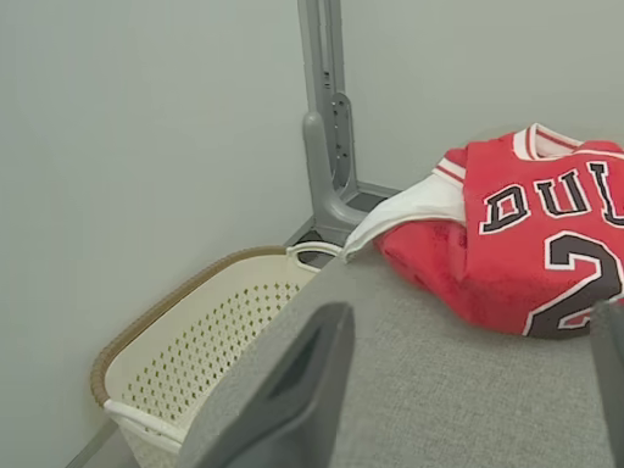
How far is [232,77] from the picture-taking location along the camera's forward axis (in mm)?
770

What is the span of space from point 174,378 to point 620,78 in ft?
2.313

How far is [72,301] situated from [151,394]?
0.488 feet

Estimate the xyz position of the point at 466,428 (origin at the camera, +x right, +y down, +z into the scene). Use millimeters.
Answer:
(70, 90, 263)

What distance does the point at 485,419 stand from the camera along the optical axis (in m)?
0.264

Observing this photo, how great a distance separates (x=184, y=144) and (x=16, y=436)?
33.2 cm

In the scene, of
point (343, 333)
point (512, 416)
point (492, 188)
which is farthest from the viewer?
point (492, 188)

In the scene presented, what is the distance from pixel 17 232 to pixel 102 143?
0.115 meters

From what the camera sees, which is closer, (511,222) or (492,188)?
(511,222)

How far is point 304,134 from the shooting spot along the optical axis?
94.6cm

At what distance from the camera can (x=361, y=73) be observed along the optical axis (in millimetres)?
1019

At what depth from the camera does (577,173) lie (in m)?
0.336

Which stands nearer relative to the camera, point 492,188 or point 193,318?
point 492,188

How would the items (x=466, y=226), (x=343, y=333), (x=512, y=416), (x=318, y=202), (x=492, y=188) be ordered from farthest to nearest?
(x=318, y=202)
(x=492, y=188)
(x=466, y=226)
(x=512, y=416)
(x=343, y=333)

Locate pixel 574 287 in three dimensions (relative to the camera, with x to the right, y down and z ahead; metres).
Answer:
(0.123, 0.024, 0.263)

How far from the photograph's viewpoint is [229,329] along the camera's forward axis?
787 mm

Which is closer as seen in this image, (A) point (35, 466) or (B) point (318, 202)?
(A) point (35, 466)

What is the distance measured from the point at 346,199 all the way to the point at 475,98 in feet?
1.011

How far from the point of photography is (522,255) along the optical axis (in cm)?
27.7

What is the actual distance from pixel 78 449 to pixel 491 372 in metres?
0.482

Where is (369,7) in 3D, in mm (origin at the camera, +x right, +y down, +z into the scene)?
(92, -349, 957)

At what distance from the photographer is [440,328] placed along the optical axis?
0.318 meters

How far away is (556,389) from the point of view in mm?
268
